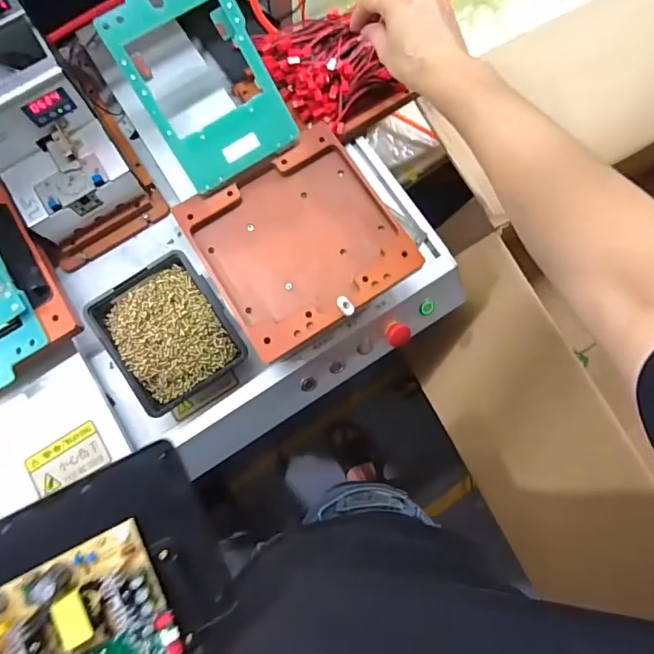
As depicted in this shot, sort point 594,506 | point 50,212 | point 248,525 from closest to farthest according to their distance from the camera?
point 50,212, point 594,506, point 248,525

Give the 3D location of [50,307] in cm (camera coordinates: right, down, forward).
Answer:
(-28.6, -2.1, 46.3)

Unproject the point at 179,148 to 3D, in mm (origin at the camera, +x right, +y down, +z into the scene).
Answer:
(-153, -185, 458)

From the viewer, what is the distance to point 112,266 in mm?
544

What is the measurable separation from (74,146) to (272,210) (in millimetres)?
221

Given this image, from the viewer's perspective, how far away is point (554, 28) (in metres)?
0.643

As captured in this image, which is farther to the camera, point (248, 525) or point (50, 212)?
point (248, 525)

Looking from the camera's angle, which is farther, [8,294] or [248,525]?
[248,525]

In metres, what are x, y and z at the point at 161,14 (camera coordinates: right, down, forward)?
(-0.165, -0.310, 0.432)

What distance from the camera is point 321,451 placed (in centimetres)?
138.1

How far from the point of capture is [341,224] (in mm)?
505

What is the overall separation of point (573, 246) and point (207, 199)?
0.351 meters

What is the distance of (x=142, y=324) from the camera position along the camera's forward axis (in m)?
0.474

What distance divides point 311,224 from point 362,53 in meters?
0.222

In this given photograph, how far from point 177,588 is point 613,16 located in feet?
2.820

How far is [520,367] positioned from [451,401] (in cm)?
11.8

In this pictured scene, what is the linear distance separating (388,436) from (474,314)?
2.774 feet

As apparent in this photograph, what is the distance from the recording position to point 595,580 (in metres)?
0.546

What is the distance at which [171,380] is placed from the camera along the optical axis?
0.478m

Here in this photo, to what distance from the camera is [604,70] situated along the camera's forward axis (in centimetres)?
64.9

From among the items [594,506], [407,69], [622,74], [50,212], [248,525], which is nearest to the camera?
[407,69]

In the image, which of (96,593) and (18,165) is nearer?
(96,593)

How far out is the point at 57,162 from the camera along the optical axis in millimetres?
468
